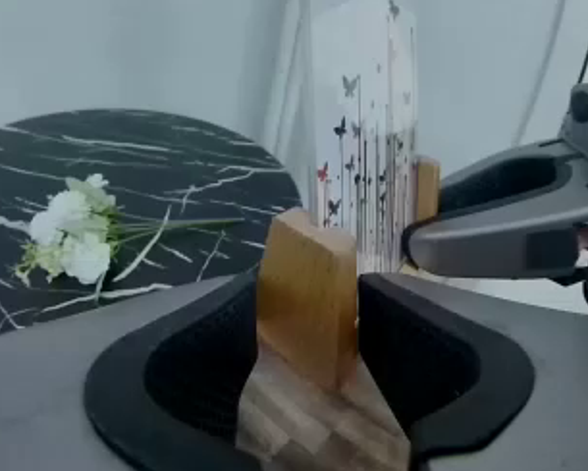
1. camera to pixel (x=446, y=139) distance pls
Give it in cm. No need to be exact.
78 cm.
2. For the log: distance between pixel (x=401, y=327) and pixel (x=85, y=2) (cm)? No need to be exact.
The distance is about 95 cm.
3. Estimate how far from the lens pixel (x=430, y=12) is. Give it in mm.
611 mm.
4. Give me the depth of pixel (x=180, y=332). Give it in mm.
Looks like 77 mm.
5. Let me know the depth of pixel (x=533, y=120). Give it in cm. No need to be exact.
62 cm from the camera.
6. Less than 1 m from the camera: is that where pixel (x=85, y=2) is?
yes
